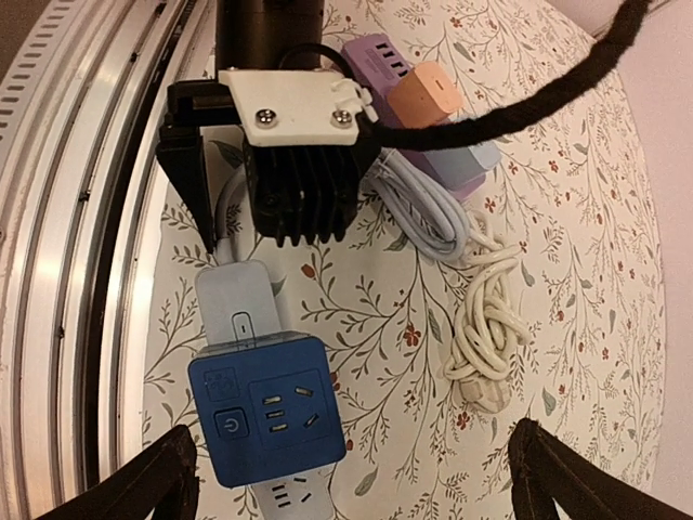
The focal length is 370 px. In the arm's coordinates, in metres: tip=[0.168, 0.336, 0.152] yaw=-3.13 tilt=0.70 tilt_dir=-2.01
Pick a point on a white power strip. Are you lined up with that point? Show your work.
White power strip: at (234, 291)
Where the gripper would land if it went straight down: (303, 408)
Offset right in the picture ≈ -0.026 m
Offset up in the picture ≈ 0.055 m
Picture right, in the arm's axes = (cos(yaw), sin(yaw)) = (cos(-3.13), sin(-3.13)) = (-1.000, -0.012)
Picture up, in the arm's axes = (-sin(yaw), cos(yaw)) = (0.012, -1.000)
Move = offset right × picture right + offset up × picture up = -0.026 × (-1.000, -0.012) + 0.055 × (0.012, -1.000) = (0.027, -0.055) m
Goal = tip + move = (0.168, 0.336) + (0.027, -0.055) = (0.195, 0.281) m
Length of the move = √(0.027² + (-0.055)²) = 0.061 m
Lined up (within 0.02 m)? 0.061 ≥ 0.02, so no
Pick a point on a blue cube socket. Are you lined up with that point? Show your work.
Blue cube socket: at (265, 401)
Where the gripper would land if it went straight down: (303, 408)
Offset right in the picture ≈ -0.016 m
Offset up in the picture ≈ 0.004 m
Picture right, in the arm's axes = (cos(yaw), sin(yaw)) = (cos(-3.13), sin(-3.13)) = (-1.000, -0.012)
Picture up, in the arm's axes = (-sin(yaw), cos(yaw)) = (0.012, -1.000)
Move = offset right × picture right + offset up × picture up = -0.016 × (-1.000, -0.012) + 0.004 × (0.012, -1.000) = (0.016, -0.004) m
Goal = tip + move = (0.168, 0.336) + (0.016, -0.004) = (0.184, 0.332) m
Length of the move = √(0.016² + (-0.004)²) = 0.016 m
Lined up (within 0.02 m)? 0.016 < 0.02, so yes
